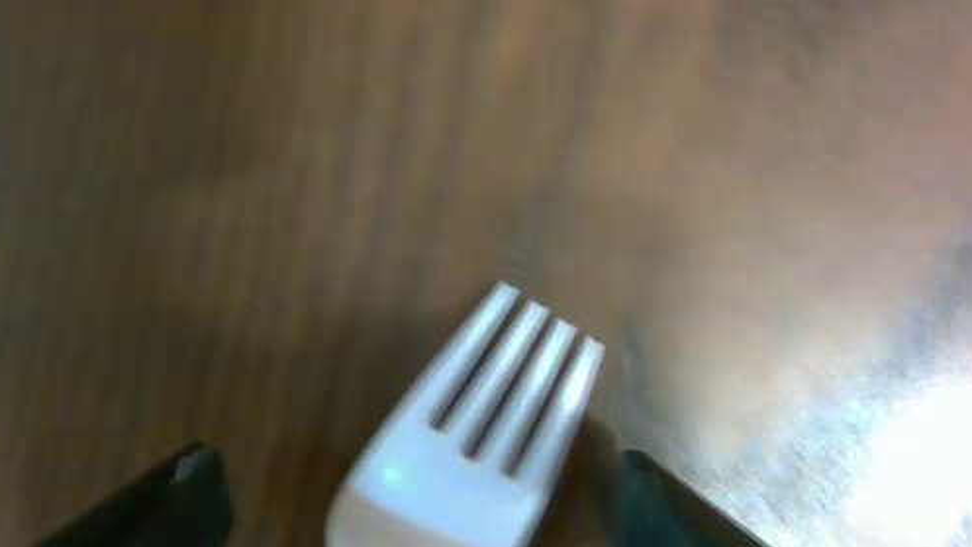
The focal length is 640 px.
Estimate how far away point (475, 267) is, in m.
0.100
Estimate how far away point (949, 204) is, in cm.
9.0
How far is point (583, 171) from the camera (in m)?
0.097
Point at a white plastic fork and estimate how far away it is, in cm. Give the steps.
Location: (465, 440)
Edge pixels: (374, 434), (538, 527)
Span in the image = √((538 − 374)² + (527 − 434)²) = 189 px
Physical span ≈ 2.9 cm
Depth = focal length × physical span / span in the image = 640 × 2.9 / 189 = 9.8 cm
